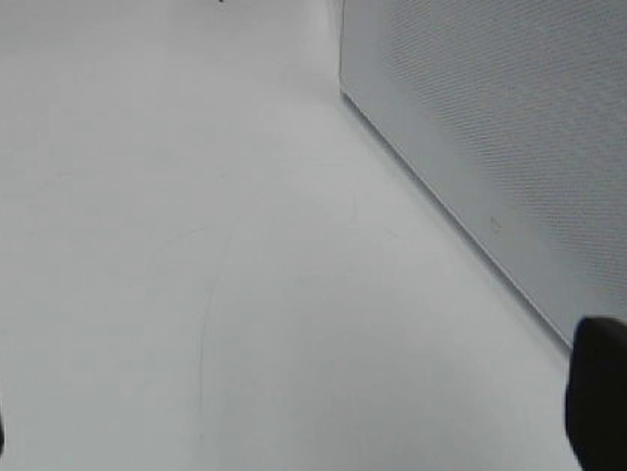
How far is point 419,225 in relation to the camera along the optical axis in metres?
0.47

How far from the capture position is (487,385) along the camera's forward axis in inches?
15.49

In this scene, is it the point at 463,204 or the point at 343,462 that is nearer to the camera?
the point at 343,462

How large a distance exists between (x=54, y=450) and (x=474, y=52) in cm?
29.5

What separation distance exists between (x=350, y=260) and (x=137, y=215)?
141 millimetres

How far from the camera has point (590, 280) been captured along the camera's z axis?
1.226 ft

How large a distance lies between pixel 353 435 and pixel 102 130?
11.34 inches

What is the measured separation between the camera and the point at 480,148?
0.41 m

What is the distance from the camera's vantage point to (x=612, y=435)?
11.1 centimetres

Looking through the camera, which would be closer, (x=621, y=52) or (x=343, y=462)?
(x=621, y=52)

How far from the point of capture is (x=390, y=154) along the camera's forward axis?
0.51 metres

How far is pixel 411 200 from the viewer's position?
479 mm

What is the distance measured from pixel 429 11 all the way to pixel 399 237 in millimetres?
136

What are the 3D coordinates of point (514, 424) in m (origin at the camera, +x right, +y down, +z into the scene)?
(0.101, 0.095, 0.379)

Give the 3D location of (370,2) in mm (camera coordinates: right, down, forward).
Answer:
(36, -147, 463)

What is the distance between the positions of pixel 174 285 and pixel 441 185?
0.18m

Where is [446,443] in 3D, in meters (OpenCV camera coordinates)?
(0.066, 0.103, 0.372)

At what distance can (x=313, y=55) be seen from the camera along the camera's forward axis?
1.903 feet

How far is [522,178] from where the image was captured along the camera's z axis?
0.39 meters

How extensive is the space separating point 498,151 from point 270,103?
20.1 cm

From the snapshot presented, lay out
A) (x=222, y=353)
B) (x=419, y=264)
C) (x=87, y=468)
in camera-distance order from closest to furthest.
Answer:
(x=87, y=468), (x=222, y=353), (x=419, y=264)

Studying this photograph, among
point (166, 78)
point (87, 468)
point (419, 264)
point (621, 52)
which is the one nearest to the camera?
point (621, 52)

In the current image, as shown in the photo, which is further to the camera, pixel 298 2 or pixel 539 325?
pixel 298 2
